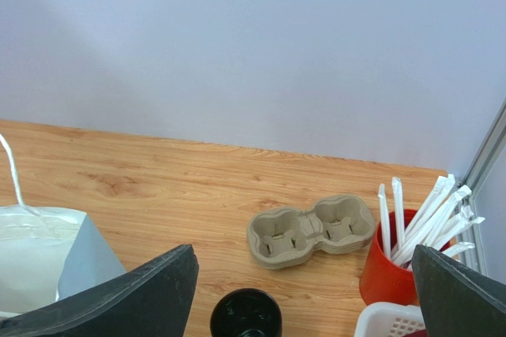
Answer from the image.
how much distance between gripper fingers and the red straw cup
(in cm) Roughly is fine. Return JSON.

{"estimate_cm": 42}

